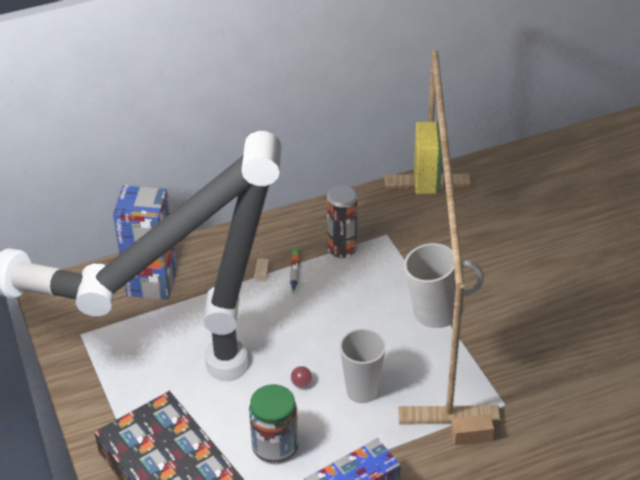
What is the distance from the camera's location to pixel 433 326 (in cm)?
202.0

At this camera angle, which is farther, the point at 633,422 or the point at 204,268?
the point at 204,268

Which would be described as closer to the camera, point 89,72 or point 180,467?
point 180,467

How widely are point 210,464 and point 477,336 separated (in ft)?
1.721

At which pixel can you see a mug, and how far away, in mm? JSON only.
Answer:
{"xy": [437, 292], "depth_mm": 1964}

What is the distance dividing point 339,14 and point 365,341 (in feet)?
2.149

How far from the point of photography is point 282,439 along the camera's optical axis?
6.629ft

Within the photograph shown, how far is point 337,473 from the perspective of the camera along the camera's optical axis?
196.2 cm

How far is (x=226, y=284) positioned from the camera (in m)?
2.041

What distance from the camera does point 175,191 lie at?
2.572m

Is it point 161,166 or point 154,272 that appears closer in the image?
point 154,272

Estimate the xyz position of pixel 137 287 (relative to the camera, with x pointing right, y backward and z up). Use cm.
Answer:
(-31.5, -230.4, -8.2)

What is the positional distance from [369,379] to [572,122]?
1.027 m

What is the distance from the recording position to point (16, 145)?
2356mm

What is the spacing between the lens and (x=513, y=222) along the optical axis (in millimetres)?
2444

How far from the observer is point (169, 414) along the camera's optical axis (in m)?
2.069

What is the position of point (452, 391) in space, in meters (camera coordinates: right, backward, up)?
(0.205, -2.071, -0.235)

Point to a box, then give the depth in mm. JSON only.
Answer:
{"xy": [472, 429], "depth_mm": 2069}

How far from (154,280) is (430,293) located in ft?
1.800
